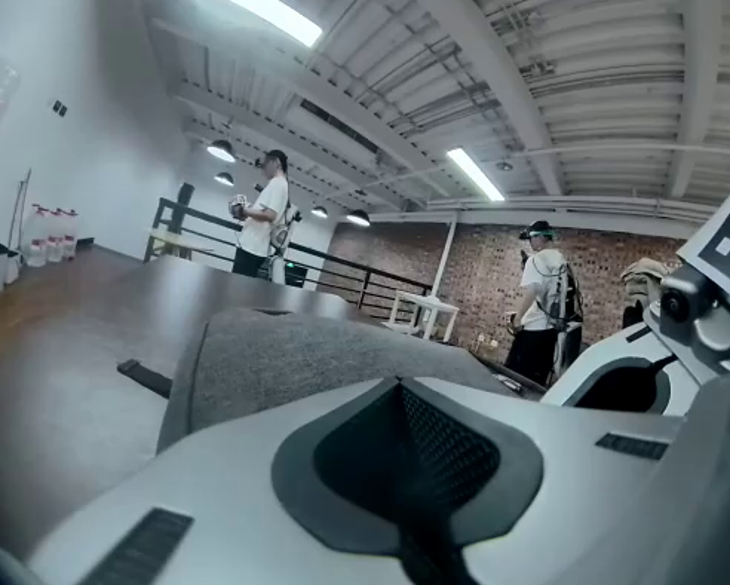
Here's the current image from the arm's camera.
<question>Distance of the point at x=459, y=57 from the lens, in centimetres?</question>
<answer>Somewhere near 131.3 cm.</answer>
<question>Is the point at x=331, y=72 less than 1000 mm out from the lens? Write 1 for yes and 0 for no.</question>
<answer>0</answer>
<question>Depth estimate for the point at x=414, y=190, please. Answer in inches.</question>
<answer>Depth: 179.1 in.</answer>
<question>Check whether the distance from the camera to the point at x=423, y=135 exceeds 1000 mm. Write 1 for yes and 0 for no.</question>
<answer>1</answer>
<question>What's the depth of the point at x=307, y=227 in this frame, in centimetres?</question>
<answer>The point at x=307, y=227 sits about 586.3 cm away.</answer>
